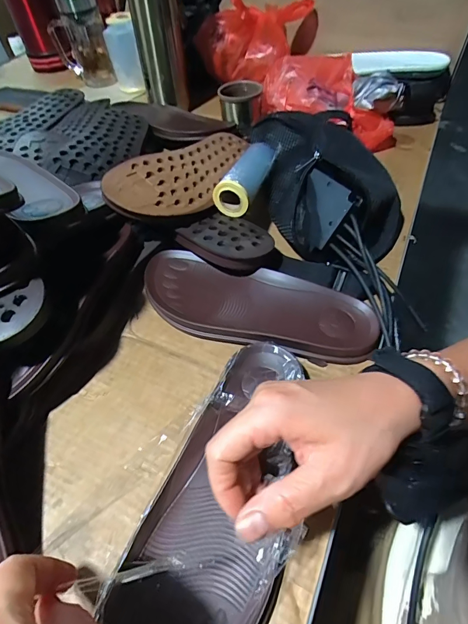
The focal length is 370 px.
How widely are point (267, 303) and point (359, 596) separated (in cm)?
30.8

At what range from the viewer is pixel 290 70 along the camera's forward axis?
0.567 meters

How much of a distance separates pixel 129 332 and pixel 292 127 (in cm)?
33.5

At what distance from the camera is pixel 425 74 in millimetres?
640

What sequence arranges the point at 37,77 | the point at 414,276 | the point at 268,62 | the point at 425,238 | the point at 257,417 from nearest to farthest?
the point at 257,417 → the point at 268,62 → the point at 37,77 → the point at 414,276 → the point at 425,238

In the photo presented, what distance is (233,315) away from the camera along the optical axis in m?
0.364

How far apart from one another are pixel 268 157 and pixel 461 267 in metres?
1.319

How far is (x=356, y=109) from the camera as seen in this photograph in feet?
1.794

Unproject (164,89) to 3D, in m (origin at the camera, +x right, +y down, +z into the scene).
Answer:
(-0.127, -0.404, 0.663)

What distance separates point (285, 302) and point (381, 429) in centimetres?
18.6

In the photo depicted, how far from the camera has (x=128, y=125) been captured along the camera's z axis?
55.5cm

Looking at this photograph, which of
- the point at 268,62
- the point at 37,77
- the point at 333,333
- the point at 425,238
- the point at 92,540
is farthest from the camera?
the point at 425,238

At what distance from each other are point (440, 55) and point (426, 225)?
101.2 cm

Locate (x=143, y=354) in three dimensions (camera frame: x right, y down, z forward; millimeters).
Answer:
(-89, 42, 358)

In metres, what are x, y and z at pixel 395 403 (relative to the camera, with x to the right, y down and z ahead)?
(0.095, 0.053, 0.214)

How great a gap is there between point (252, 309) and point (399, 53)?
0.607m

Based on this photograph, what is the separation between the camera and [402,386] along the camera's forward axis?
22.4 centimetres

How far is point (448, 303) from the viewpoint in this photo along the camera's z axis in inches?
53.01

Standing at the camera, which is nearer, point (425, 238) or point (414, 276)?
point (414, 276)

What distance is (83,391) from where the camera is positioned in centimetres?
33.6

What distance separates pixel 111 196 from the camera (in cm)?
37.9

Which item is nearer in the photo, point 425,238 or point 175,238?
point 175,238

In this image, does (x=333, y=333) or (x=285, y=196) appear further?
(x=285, y=196)
